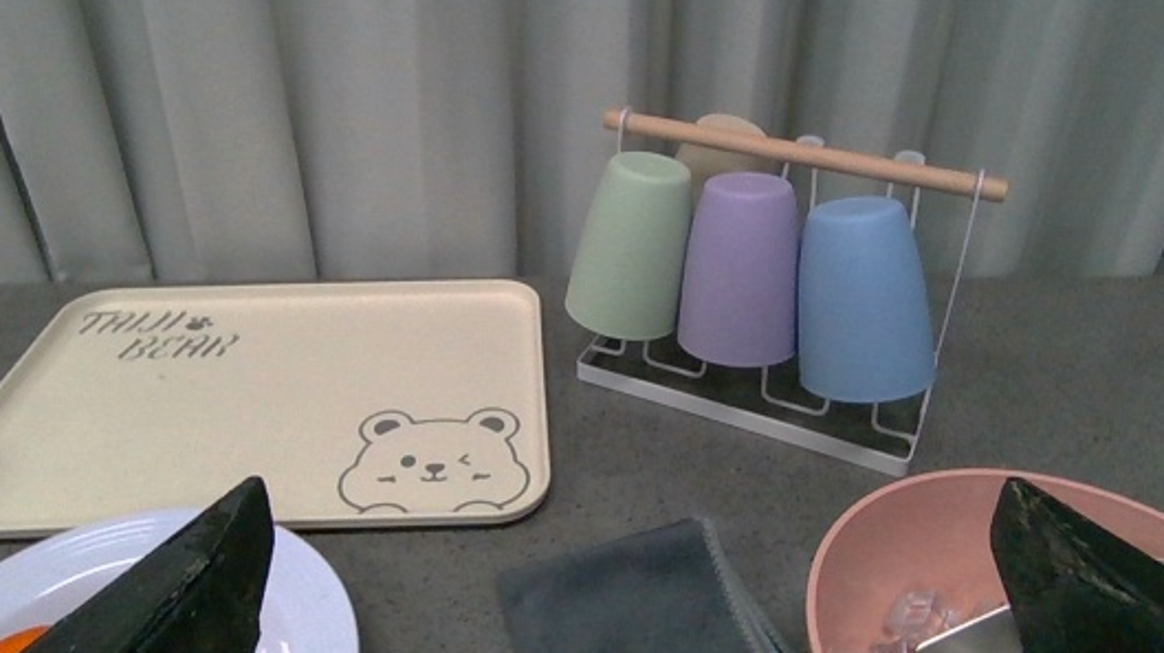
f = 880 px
Query: Please tell me the depth of the green cup located at (626, 271) as seen from the camera. Give it in inches.
Result: 22.4 inches.
Query: Does the green cup located at (626, 271) measure less than 1 inch from side to side? (yes/no)
Result: No.
Query: How long is the green cup located at (626, 271), measured along its longest visible side, in inches?
Result: 4.8 inches.
Query: Calculate the distance from the pink bowl located at (916, 535) to the green cup located at (626, 271). Give it in inches.
Result: 9.4 inches.
